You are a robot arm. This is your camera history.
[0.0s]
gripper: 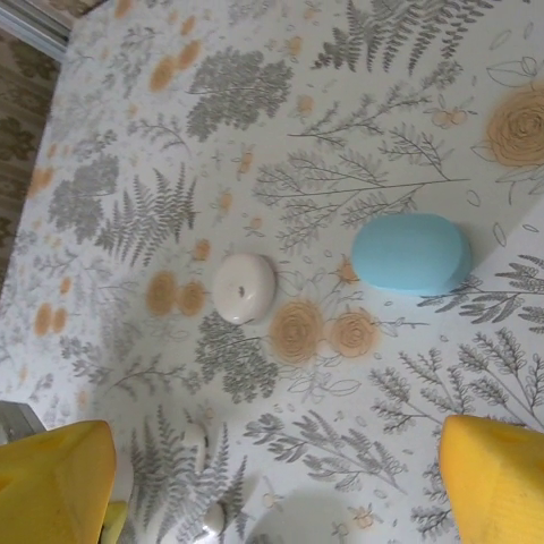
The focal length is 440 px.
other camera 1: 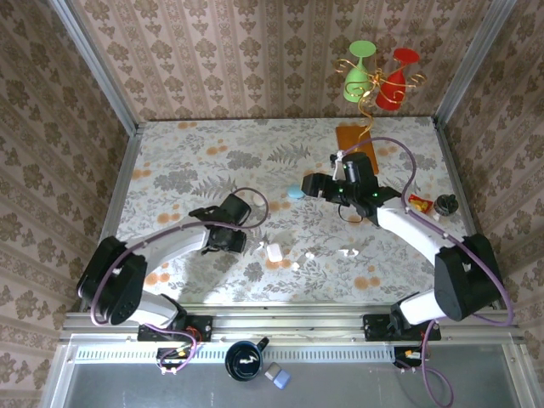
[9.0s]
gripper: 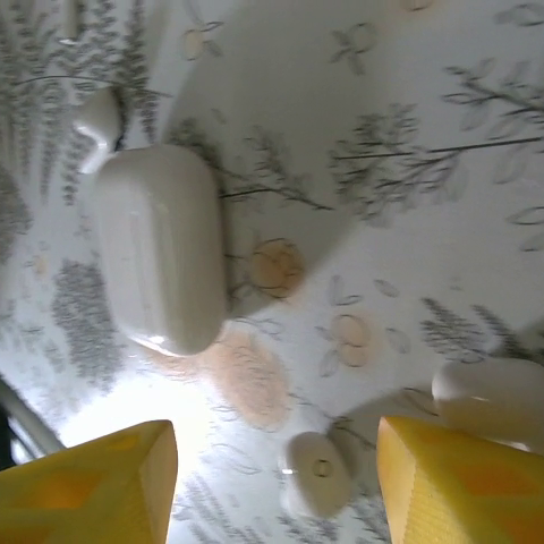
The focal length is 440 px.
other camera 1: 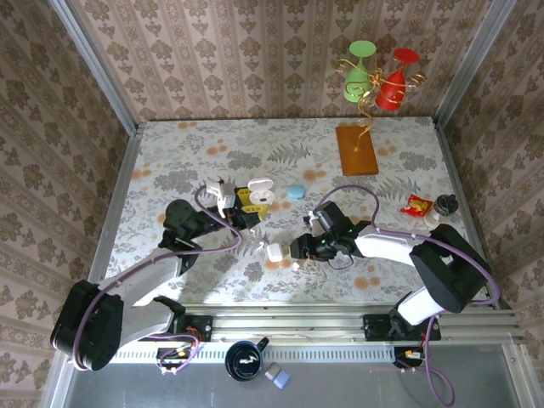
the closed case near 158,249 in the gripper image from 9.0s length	5.7 centimetres
